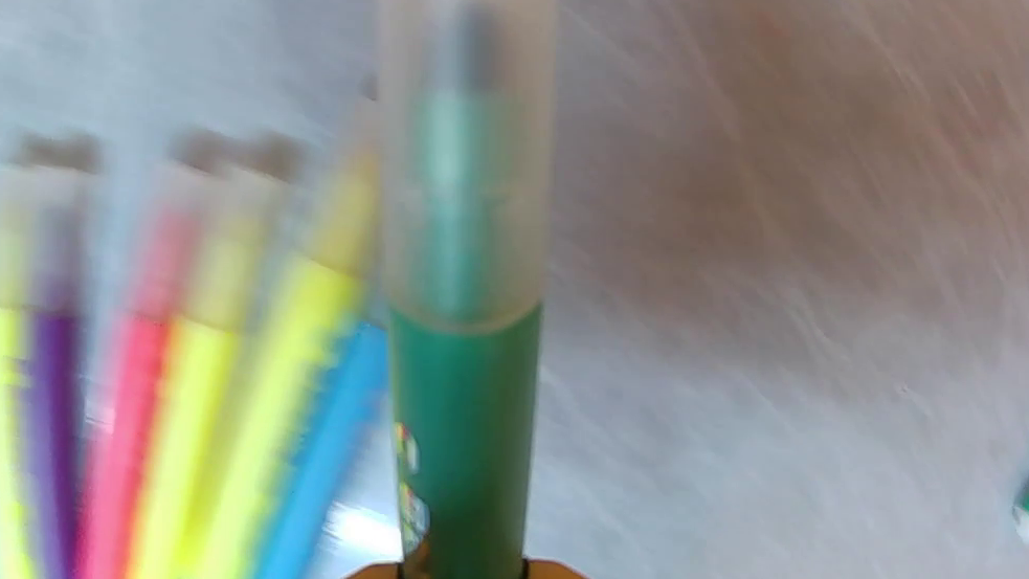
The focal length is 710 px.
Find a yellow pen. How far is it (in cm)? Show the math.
Pixel: (319, 293)
Edge pixels: (258, 335), (330, 365)
Size in pixels = √((330 − 258)² + (365 − 335)²) = 78 px
Real size ≈ 1.8 cm
Distance = focal length × real size ÷ size in pixels = 710 × 1.8 ÷ 78 = 16.4 cm
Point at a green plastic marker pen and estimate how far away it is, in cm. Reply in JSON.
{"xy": [477, 121], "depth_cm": 6.5}
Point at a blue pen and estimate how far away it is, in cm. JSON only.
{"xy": [352, 394], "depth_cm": 15.1}
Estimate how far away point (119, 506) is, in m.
0.156
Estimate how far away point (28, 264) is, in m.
0.156
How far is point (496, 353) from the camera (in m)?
0.062
